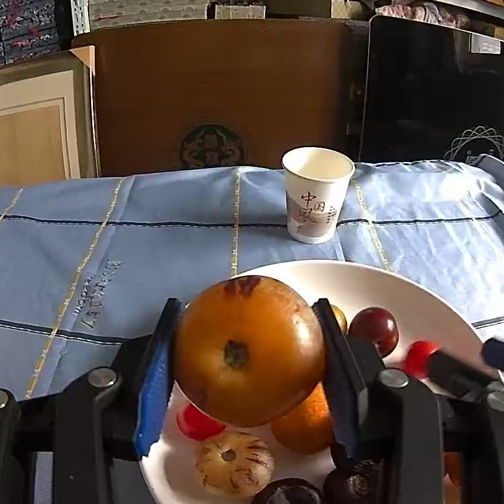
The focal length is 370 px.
**Suppose the lens is sharp at the distance of the large orange-brown fruit near column 248, row 358. Is the paper cup blurry from being behind the focus or in front of the focus?**
Behind the focus

**In a coordinate system for this image where y increases upward, would the large orange-brown fruit near column 248, row 358 get a lower y value than the paper cup?**
Yes

**Lowering the maximum range of a depth filter until one of the paper cup or the large orange-brown fruit near column 248, row 358 is dropped, which goes first?**
The paper cup

**Scanning the photo from top to bottom, which of the large orange-brown fruit near column 248, row 358 or the paper cup would you reach first?**
The paper cup

